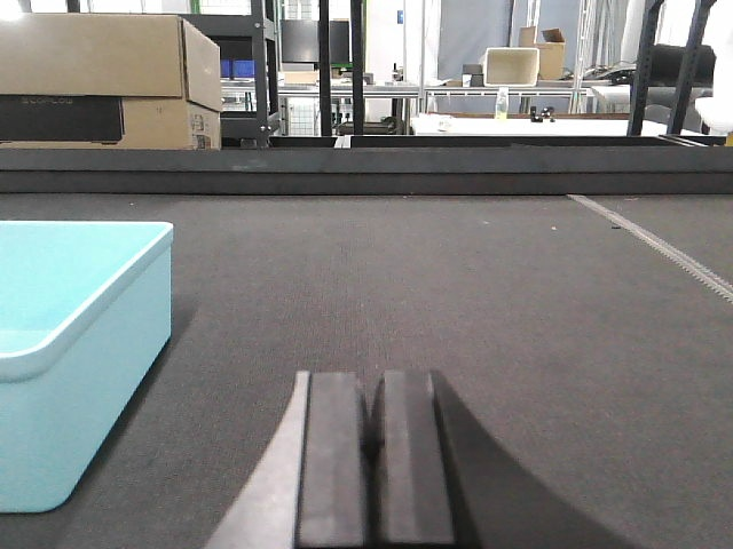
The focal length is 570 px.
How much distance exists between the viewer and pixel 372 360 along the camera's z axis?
0.465 m

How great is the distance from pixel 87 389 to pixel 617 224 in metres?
0.743

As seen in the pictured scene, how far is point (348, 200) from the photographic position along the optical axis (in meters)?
0.962

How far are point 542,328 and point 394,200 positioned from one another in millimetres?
485

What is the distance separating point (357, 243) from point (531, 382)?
0.368 m

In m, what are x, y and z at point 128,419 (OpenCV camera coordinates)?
(-0.162, 0.112, 0.391)

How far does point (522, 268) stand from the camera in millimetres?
665

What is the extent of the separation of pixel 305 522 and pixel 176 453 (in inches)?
12.32

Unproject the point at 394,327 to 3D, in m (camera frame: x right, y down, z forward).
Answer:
(0.027, 0.067, 0.522)

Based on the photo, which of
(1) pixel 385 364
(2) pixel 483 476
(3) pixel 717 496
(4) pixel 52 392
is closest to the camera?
(2) pixel 483 476

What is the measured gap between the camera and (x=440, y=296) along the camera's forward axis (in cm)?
58.8

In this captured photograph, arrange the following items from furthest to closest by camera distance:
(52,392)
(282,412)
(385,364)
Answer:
(385,364) > (282,412) > (52,392)

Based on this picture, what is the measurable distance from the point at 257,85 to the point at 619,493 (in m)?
1.533

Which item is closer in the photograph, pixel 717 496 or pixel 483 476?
pixel 483 476

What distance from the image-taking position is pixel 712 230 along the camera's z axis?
808 mm

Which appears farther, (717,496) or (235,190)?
(235,190)

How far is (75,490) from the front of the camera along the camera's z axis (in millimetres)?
326

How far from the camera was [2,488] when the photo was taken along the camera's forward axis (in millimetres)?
298

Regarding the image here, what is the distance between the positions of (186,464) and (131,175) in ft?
2.464

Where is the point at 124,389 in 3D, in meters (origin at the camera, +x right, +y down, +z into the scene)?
(-0.167, 0.093, 0.394)

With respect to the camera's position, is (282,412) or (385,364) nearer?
(282,412)

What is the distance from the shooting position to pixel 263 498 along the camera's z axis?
8.1cm

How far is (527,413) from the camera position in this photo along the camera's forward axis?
39.7 centimetres
